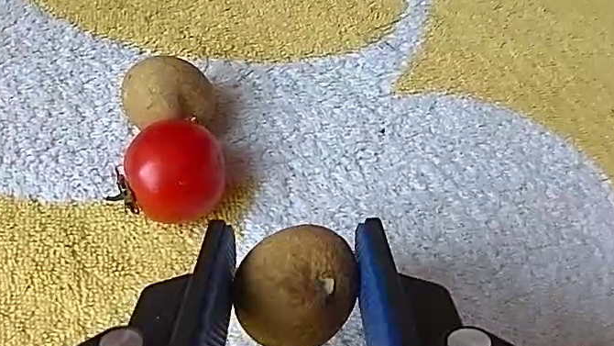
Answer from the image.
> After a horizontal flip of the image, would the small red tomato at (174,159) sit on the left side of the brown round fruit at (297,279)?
no
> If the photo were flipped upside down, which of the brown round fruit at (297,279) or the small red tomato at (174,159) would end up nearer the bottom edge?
the small red tomato
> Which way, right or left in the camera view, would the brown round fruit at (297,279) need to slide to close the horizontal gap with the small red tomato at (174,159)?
left
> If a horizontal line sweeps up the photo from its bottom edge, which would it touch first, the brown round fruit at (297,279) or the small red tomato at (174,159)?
the brown round fruit
